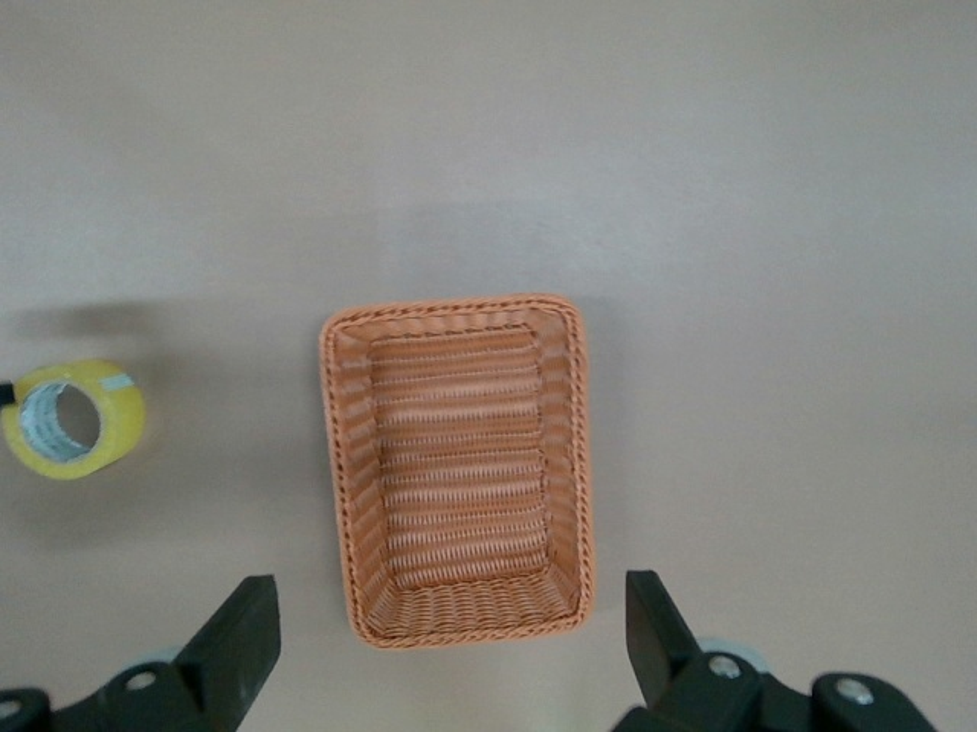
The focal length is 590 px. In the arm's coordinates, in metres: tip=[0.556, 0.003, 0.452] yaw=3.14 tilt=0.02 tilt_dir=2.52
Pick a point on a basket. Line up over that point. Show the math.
Basket: at (455, 397)
Going straight down, the gripper lands at: (471, 373)
Offset right in the image ≈ -0.016 m
Offset up in the image ≈ -0.024 m
Image right, in the arm's axes = (cos(yaw), sin(yaw)) = (cos(3.14), sin(3.14)) = (-1.000, 0.002)
Image up, in the arm's axes = (-sin(yaw), cos(yaw)) = (-0.002, -1.000)
Move = offset right × image right + offset up × image up = -0.016 × (-1.000, 0.002) + (-0.024) × (-0.002, -1.000) = (0.016, 0.024) m
Target = tip + move = (0.556, 0.003) + (0.016, 0.024) = (0.572, 0.027) m
Distance to move = √(0.016² + 0.024²) = 0.029 m
Lined up to begin with (within 0.02 m)? 0.029 ≥ 0.02, so no
